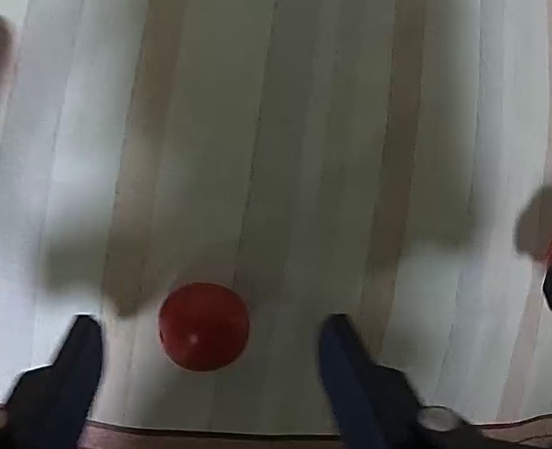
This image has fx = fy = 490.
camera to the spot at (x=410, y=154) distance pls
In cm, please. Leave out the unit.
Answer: 17
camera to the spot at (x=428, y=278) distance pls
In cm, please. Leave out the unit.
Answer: 17
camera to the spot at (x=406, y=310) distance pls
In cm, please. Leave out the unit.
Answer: 17
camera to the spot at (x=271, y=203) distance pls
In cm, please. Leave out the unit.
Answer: 16
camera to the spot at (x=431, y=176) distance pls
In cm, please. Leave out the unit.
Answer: 17
